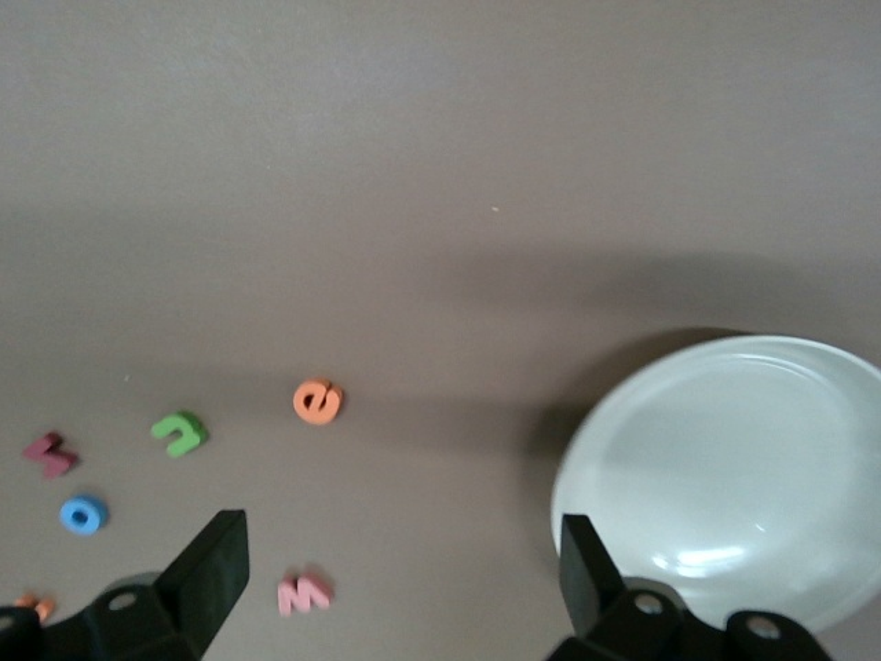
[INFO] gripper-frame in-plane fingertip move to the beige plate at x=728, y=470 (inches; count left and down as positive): [-6.9, 1.4]
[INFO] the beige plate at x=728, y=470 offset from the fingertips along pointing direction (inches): 5.3
